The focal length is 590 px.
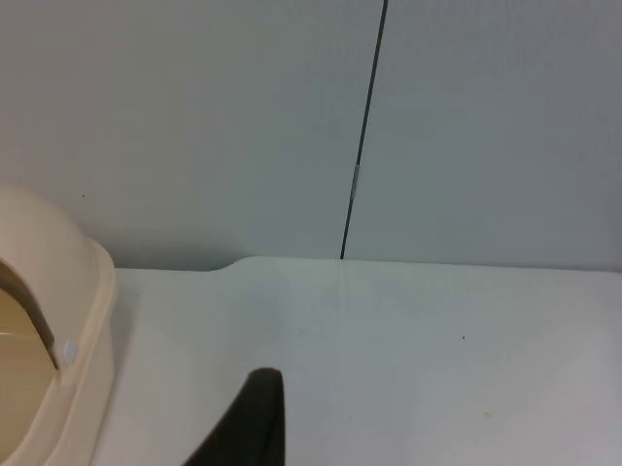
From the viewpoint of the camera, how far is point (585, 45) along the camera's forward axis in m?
0.51

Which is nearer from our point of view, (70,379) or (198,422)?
(70,379)

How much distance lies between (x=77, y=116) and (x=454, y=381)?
0.45 m

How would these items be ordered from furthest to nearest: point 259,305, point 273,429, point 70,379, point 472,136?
point 259,305, point 472,136, point 70,379, point 273,429

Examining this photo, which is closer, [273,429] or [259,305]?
[273,429]

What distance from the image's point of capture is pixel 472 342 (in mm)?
635

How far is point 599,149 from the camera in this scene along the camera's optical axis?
0.59 m

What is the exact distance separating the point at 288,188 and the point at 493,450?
1.059ft

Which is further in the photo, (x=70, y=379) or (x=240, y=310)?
(x=240, y=310)

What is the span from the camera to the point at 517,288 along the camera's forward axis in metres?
0.70

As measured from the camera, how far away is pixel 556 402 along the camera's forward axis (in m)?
0.59

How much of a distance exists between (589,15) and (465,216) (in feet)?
0.78

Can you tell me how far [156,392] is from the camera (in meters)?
0.56

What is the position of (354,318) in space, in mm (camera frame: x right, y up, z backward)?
(48, -76, -646)

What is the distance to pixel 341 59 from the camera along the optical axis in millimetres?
516

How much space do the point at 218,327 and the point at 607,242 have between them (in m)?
0.46

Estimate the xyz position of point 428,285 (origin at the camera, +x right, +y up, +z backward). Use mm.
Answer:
(138, -42, -692)

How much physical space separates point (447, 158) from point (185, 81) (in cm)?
26.6

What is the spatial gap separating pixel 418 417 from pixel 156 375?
0.829ft

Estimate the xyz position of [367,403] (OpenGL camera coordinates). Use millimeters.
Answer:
(55, -147, -568)

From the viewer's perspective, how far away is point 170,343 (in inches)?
23.75

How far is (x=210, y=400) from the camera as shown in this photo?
558mm

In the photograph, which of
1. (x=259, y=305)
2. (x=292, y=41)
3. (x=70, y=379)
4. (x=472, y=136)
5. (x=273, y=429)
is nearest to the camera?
(x=273, y=429)
